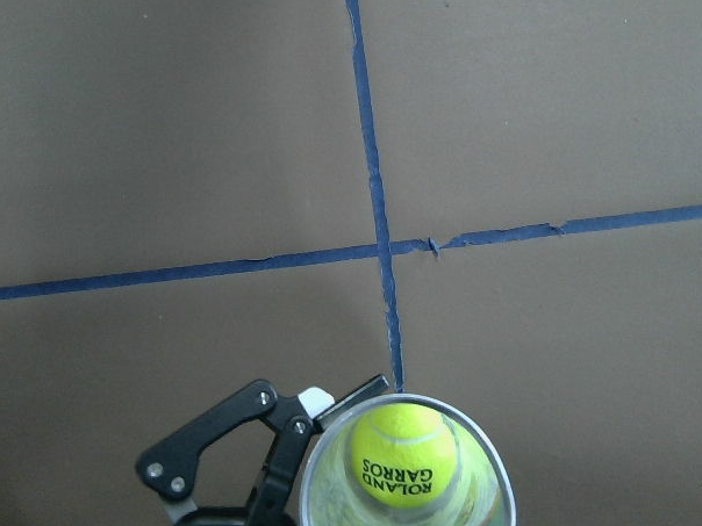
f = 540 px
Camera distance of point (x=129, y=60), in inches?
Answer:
17.0 inches
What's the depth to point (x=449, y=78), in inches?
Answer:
16.4 inches
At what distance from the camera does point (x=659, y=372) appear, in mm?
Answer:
391 millimeters
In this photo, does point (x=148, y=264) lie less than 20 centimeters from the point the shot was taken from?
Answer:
No
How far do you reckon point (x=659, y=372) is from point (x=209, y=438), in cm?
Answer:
33.3 centimeters
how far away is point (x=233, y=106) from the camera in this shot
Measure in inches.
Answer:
16.7 inches
